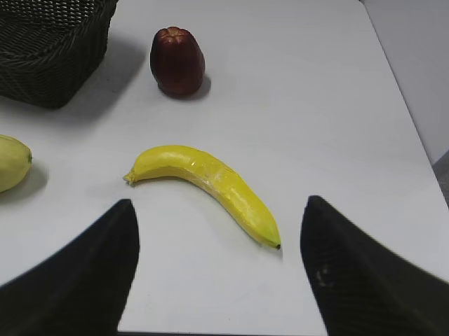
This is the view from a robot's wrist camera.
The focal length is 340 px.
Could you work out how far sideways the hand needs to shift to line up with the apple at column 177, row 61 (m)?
The arm's lateral step to align the jaws with the apple at column 177, row 61 is 0.048 metres to the left.

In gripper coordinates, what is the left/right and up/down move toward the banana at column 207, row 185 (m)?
The alignment correction needed for the banana at column 207, row 185 in the gripper's frame is 0.012 metres to the left and 0.104 metres down.

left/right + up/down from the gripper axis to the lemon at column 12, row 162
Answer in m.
To center the lemon at column 12, row 162 on the tool axis, the gripper moves 0.201 metres to the left and 0.073 metres down.

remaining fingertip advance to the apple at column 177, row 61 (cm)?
The fingertips would draw level with the apple at column 177, row 61 after a forward move of 32.8 centimetres.

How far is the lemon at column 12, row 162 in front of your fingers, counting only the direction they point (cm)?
Only counting the approach direction, the lemon at column 12, row 162 is forward of the fingertip plane by 21.0 centimetres.

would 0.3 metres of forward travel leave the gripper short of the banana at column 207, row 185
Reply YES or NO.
NO

